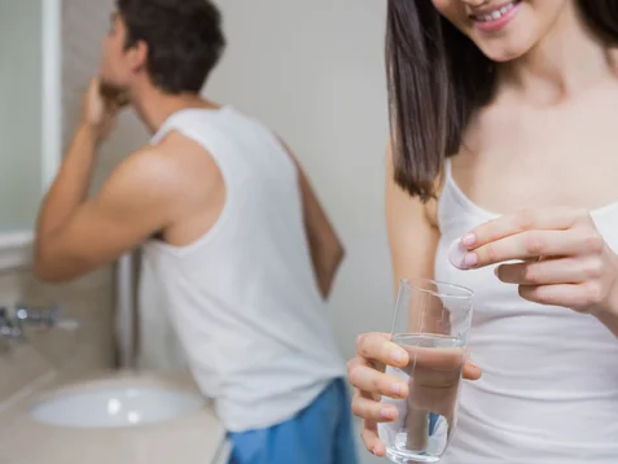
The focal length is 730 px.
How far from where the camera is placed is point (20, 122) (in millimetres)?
1474

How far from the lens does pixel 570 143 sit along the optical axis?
802 millimetres

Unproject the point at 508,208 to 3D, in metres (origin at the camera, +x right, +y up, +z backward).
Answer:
(0.22, 0.03, -0.81)

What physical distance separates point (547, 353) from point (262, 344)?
633 millimetres

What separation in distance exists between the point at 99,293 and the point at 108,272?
78 millimetres

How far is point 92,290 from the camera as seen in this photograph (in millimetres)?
1857

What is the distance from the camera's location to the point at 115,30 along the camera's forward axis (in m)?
1.53

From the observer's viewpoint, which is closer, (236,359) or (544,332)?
(544,332)

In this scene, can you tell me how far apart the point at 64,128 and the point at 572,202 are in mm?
1260

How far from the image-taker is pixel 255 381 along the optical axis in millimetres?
1279

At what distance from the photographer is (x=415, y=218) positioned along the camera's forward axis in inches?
34.9

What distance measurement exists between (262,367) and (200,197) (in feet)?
1.04

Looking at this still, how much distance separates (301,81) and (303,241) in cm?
66

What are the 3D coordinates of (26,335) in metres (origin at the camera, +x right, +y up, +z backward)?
(-0.57, -0.21, -1.47)

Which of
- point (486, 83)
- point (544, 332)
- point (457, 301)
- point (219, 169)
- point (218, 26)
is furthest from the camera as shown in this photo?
point (218, 26)

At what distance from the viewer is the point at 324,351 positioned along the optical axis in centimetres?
138

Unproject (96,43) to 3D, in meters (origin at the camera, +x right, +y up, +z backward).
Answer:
(-0.55, 0.49, -1.90)

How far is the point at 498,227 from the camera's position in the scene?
0.58 m

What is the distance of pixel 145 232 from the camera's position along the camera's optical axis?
129cm

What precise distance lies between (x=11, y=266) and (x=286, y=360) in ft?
1.80

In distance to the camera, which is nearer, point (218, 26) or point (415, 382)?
point (415, 382)

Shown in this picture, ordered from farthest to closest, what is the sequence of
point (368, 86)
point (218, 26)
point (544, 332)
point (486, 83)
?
1. point (368, 86)
2. point (218, 26)
3. point (486, 83)
4. point (544, 332)

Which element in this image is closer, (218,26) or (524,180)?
(524,180)
